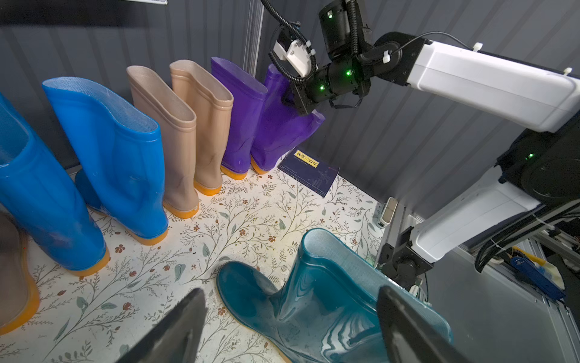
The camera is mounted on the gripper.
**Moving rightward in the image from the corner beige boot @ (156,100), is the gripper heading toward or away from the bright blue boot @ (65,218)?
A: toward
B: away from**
B: away from

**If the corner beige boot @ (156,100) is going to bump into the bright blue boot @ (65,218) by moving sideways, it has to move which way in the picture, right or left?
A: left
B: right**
A: left

